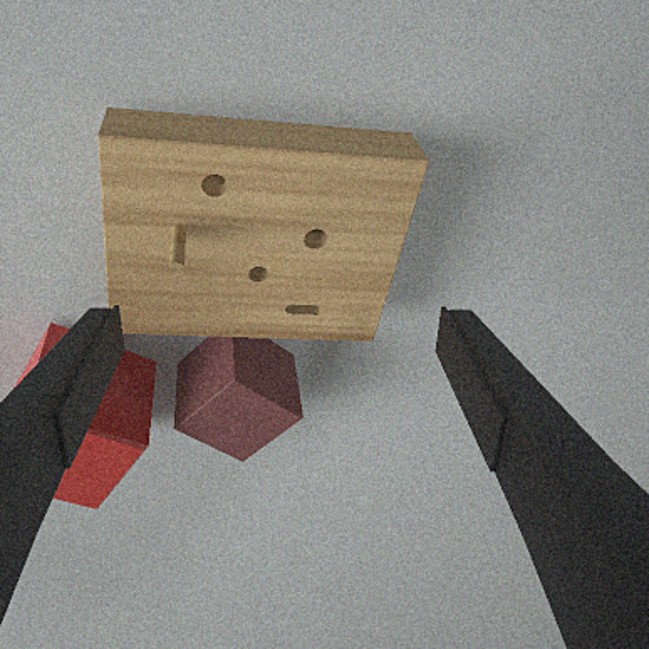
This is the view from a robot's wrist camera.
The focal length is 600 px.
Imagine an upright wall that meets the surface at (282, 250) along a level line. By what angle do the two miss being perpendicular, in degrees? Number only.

0

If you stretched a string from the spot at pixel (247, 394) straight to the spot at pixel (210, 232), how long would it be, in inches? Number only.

2

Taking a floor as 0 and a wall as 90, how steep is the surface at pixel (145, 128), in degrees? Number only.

90

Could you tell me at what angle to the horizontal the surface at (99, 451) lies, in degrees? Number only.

0

